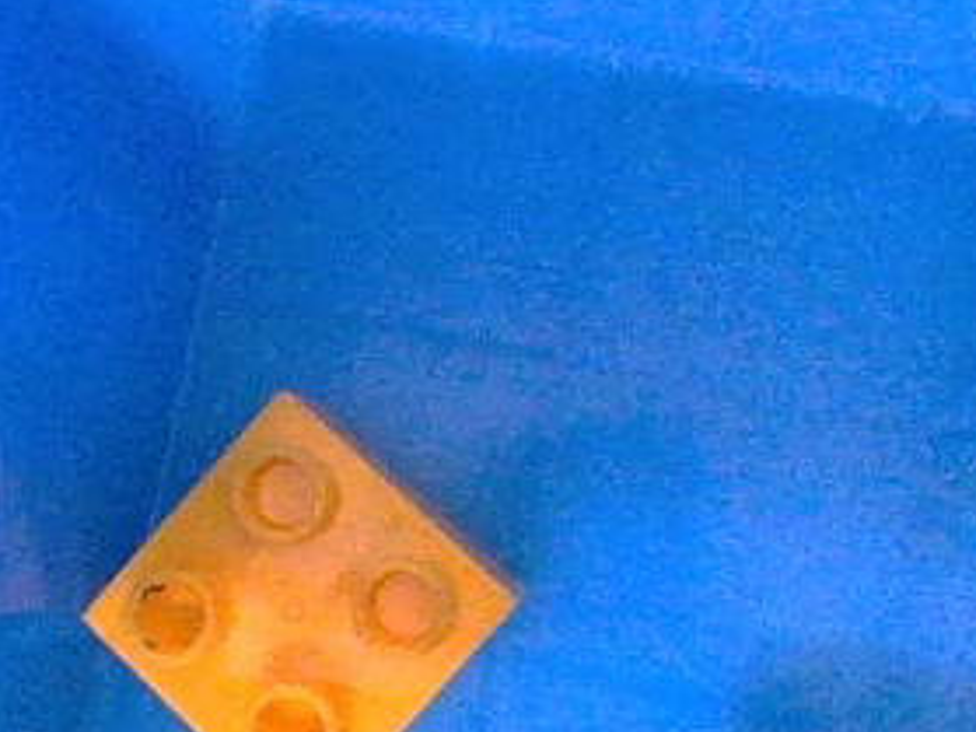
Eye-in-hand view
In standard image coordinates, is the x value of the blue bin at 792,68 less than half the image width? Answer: No
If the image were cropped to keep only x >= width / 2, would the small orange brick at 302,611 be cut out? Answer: Yes
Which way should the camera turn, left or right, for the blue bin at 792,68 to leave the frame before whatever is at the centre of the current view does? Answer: Left
